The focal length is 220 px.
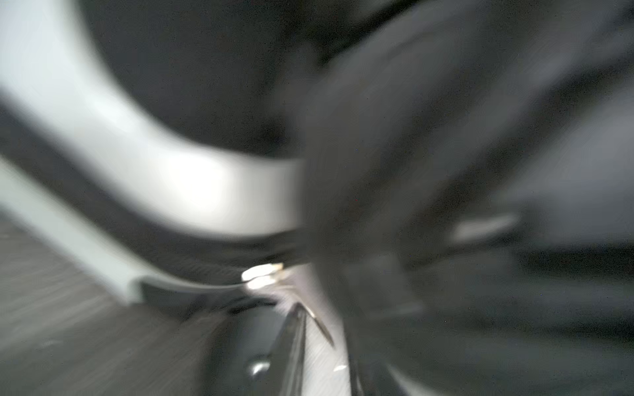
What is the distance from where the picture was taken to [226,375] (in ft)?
0.472

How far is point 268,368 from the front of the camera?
6.6 centimetres

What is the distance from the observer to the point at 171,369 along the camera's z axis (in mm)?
133

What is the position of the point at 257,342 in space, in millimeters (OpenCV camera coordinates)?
(-47, 102, 159)

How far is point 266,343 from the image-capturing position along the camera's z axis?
6.32 inches

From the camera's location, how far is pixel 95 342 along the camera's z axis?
0.124 meters

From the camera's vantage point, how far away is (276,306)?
0.154m

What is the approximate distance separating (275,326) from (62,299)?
0.124 metres

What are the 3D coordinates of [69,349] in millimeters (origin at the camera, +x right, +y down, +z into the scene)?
(-135, 79, 118)

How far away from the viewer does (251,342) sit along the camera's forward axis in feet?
0.517

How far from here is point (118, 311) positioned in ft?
0.447

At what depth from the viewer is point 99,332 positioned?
0.418 feet

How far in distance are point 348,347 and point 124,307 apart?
14.9 cm

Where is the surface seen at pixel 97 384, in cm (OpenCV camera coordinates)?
(-11.8, 9.5, 11.6)

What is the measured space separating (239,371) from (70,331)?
3.76 inches
